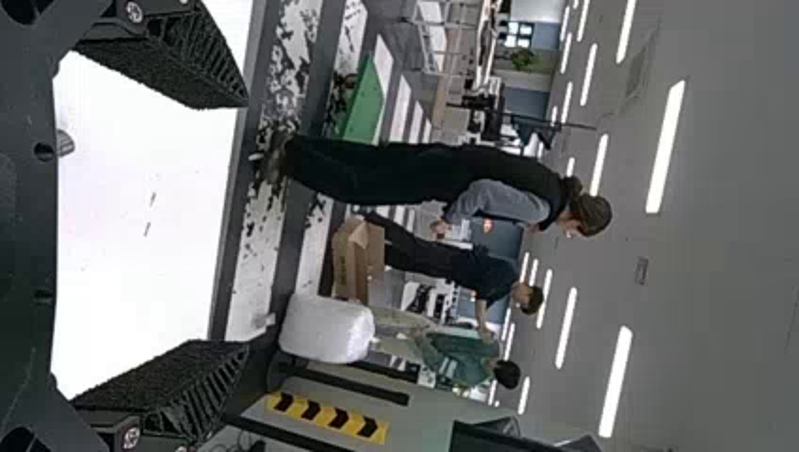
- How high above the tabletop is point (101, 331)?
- 0mm
